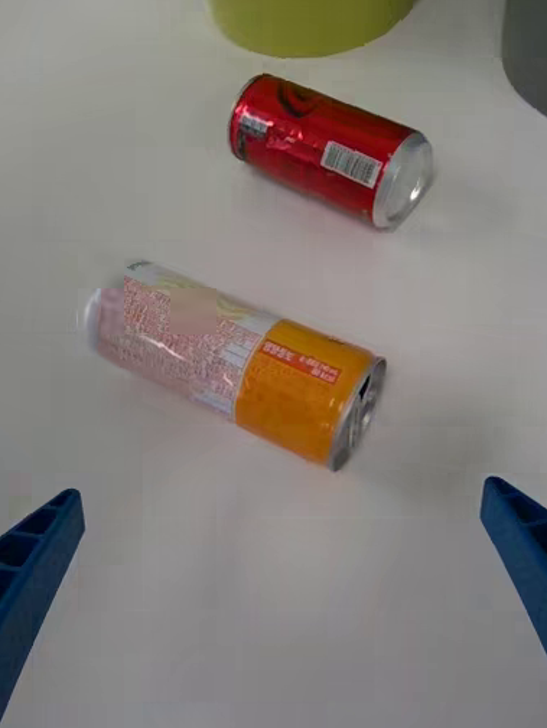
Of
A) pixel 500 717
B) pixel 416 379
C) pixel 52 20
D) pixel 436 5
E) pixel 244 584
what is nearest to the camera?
pixel 500 717

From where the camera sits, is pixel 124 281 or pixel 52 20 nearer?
pixel 124 281

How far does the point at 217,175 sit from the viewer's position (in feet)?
1.143

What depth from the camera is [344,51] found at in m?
0.384

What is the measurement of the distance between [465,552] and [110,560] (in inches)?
5.97

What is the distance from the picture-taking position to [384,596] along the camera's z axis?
0.754ft

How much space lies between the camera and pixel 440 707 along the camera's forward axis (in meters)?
0.211

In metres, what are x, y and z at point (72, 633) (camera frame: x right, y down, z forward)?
(-0.084, 0.113, 0.242)

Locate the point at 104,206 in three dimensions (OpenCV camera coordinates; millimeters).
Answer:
(-106, -99, 351)

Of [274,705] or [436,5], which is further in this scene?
[436,5]

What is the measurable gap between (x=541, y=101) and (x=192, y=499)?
0.989ft

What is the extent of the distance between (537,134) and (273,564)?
0.282 m

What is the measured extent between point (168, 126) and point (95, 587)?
0.288 m

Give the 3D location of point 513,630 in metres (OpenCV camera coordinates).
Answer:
(0.091, 0.102, 0.217)

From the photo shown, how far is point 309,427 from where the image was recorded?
0.219 metres

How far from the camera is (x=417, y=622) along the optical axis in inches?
8.81

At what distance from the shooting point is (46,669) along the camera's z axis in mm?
238

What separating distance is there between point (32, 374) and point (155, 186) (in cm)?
13.8

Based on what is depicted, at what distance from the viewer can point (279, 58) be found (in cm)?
39.1

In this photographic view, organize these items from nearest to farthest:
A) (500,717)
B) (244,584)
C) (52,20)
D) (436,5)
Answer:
(500,717) < (244,584) < (436,5) < (52,20)

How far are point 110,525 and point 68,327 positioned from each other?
11.4 centimetres

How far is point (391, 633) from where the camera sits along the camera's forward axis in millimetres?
224

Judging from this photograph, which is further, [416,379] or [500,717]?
[416,379]
